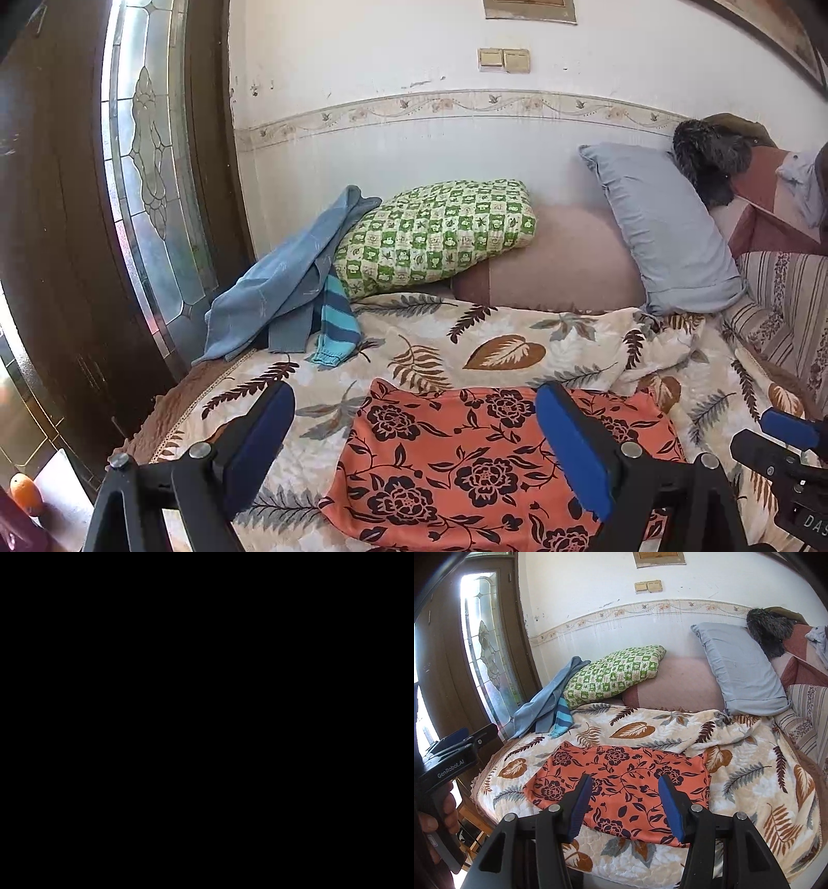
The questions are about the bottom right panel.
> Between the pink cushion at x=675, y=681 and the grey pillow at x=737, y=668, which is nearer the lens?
Going with the grey pillow.
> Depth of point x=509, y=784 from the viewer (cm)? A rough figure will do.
Somewhere near 43 centimeters.
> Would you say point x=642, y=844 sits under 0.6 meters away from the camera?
yes
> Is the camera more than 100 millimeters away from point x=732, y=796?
yes
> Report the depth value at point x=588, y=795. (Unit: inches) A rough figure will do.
It's 4 inches away.
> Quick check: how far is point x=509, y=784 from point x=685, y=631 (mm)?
About 1064 millimeters.
